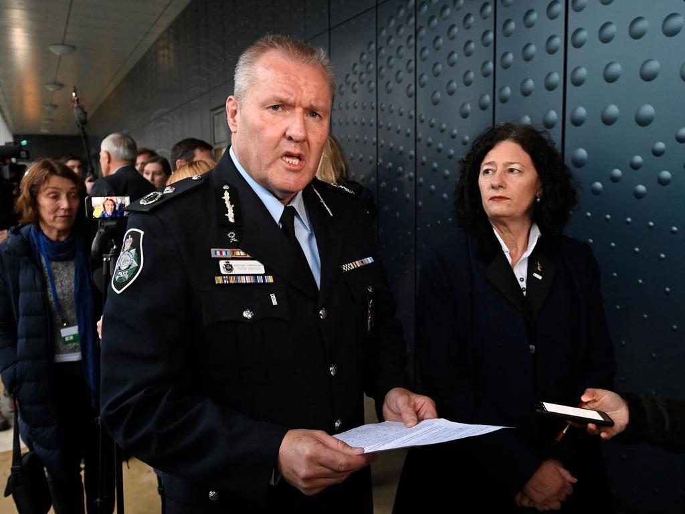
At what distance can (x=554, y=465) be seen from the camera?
5.38 ft

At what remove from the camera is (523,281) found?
184 cm

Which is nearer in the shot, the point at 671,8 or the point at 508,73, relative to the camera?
the point at 671,8

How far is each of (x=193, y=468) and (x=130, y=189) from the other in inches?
102

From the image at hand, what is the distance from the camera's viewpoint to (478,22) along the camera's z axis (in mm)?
2842

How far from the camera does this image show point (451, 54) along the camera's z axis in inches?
120

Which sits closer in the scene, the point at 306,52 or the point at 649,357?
the point at 306,52

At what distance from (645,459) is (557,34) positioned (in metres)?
1.93

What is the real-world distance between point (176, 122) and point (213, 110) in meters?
1.94

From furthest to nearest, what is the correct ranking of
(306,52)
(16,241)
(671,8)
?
(16,241) > (671,8) > (306,52)

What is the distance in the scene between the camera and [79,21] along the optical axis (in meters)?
7.85

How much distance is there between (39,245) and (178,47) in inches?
264

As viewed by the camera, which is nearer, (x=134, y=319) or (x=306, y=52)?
(x=134, y=319)

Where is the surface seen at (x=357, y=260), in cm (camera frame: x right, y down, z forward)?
(4, 1, 147)

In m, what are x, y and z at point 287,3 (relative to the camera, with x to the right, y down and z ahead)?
(-0.54, -2.49, 4.94)

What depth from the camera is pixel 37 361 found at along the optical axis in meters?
2.30

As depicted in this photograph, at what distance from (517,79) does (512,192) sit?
1009 mm

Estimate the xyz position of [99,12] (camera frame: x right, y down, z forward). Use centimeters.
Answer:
(-360, -362, 745)

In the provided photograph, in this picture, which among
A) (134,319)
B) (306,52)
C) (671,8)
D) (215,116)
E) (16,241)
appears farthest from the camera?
(215,116)

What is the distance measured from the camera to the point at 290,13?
4895 millimetres

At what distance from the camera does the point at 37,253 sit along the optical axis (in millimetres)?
2400

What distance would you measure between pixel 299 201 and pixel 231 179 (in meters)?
0.21

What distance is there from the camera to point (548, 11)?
2.42m
